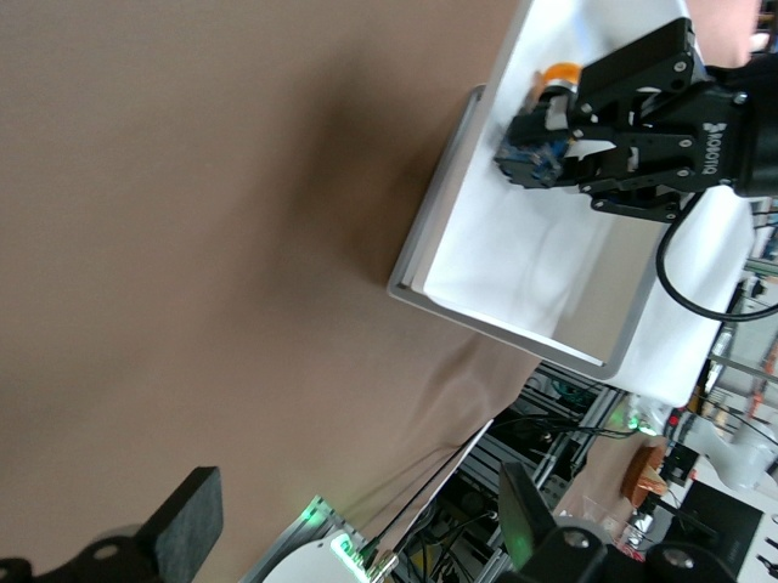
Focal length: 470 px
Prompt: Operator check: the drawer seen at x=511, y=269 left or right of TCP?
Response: Right.

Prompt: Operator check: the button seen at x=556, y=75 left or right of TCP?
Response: Right.

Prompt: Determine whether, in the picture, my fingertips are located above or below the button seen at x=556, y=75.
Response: Below.

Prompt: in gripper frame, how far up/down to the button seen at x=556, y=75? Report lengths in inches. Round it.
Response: Up: 8 in.

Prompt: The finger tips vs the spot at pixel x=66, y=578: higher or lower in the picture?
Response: Higher.

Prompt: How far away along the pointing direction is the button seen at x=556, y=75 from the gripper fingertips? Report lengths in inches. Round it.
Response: 7 in.

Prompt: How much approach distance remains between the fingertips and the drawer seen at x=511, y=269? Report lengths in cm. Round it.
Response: 22 cm.

